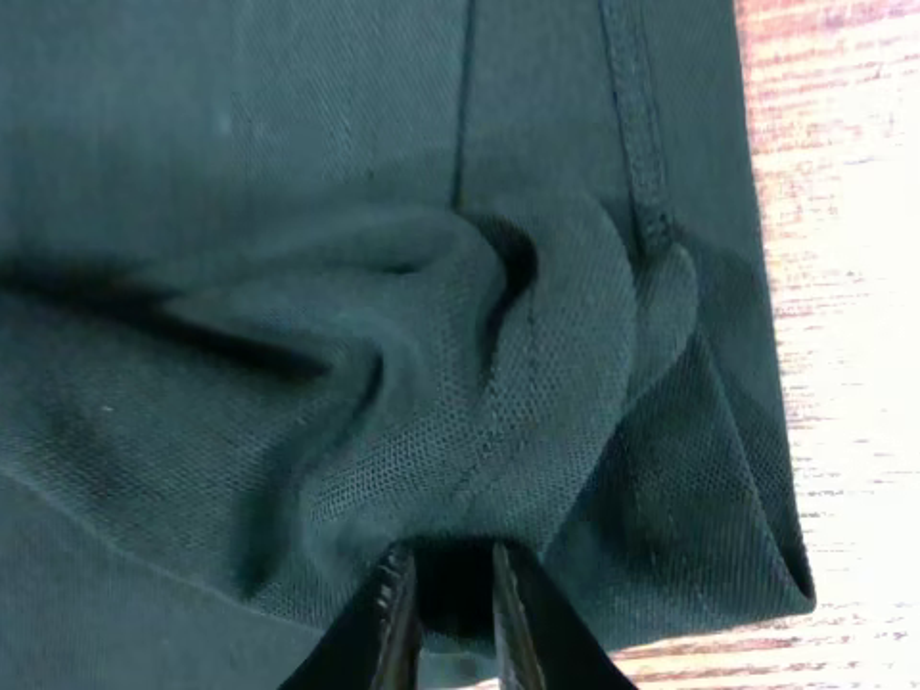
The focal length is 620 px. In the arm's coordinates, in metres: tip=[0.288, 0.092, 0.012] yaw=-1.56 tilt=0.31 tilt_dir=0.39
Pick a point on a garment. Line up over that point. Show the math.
Garment: at (315, 296)
Where the gripper would land: (474, 545)
Error right in the image ≈ -0.030 m
Error up in the image ≈ 0.040 m
Image right, in the arm's axes = (cos(yaw), sin(yaw)) = (cos(-1.56), sin(-1.56)) = (0.011, -1.000)
Image up, in the arm's axes = (-sin(yaw), cos(yaw)) = (1.000, 0.011)
Move = error right × image right + error up × image up = -0.030 × (0.011, -1.000) + 0.040 × (1.000, 0.011) = (0.040, 0.030) m
Goal = tip + move = (0.288, 0.092) + (0.040, 0.030) = (0.328, 0.122) m
Distance to move = √(0.040² + 0.030²) = 0.050 m
Already lined up (within 0.02 m)? 0.050 ≥ 0.02, so no
